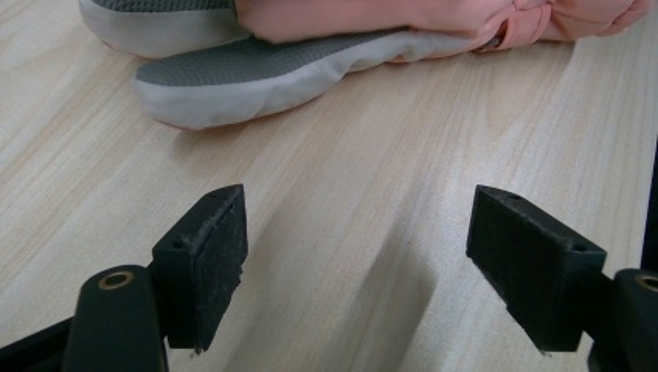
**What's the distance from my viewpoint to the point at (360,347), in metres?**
0.107 metres.

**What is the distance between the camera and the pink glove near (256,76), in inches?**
4.3 inches.

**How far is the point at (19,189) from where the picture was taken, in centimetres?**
11.2 centimetres.

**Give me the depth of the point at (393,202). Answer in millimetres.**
127 millimetres.

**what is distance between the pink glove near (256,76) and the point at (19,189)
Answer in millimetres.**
89 millimetres.

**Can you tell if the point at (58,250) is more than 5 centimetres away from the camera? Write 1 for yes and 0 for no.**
1

